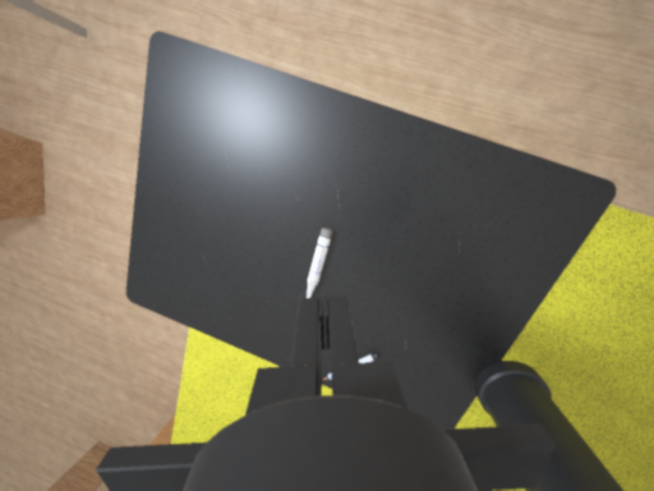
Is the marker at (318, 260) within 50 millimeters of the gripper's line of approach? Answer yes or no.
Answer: No
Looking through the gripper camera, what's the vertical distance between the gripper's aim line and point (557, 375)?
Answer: Move 216 millimeters down.
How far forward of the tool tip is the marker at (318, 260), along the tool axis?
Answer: Close to 206 millimeters.
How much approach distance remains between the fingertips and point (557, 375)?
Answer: Close to 135 millimeters.
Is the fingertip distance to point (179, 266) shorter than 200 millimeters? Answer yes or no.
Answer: No
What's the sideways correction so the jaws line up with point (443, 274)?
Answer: Close to 165 millimeters right.
